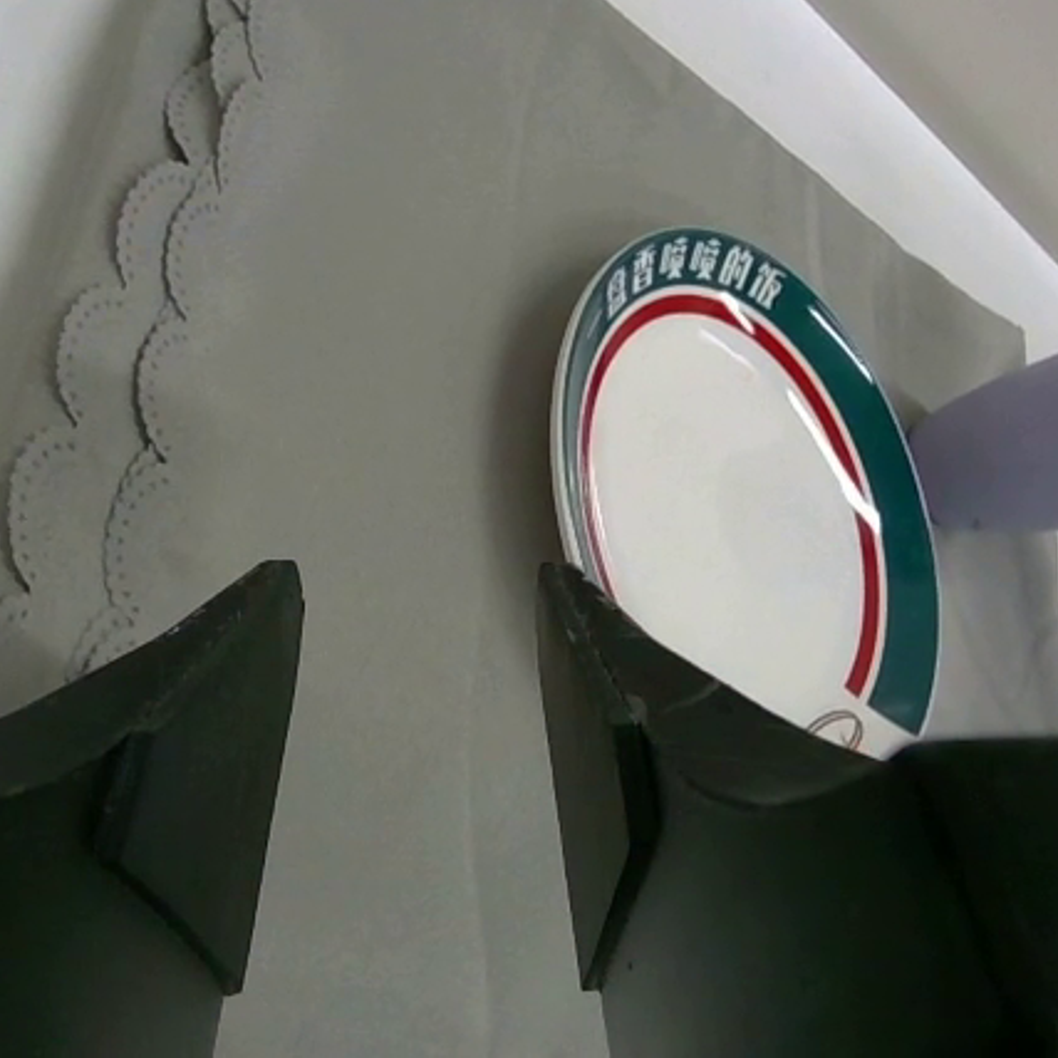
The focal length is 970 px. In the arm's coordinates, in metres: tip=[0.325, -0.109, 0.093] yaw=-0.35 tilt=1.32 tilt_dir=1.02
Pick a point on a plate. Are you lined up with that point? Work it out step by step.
Plate: at (737, 486)
Going straight down, the gripper lands at: (212, 662)
Gap right in the image ~ 0.181 m
Gap up in the image ~ 0.078 m
Image right, in the arm's axes = (cos(yaw), sin(yaw)) = (cos(-0.35), sin(-0.35)) = (0.939, -0.343)
Image up, in the arm's axes = (-sin(yaw), cos(yaw)) = (0.343, 0.939)
Move = gap right * image right + gap up * image up = 0.181 * (0.939, -0.343) + 0.078 * (0.343, 0.939) = (0.197, 0.011) m
Target = tip + move = (0.325, -0.109) + (0.197, 0.011) = (0.522, -0.098) m
Distance to move = sqrt(0.197**2 + 0.011**2) = 0.197 m
Lined up (within 0.02 m)? 0.197 >= 0.02, so no
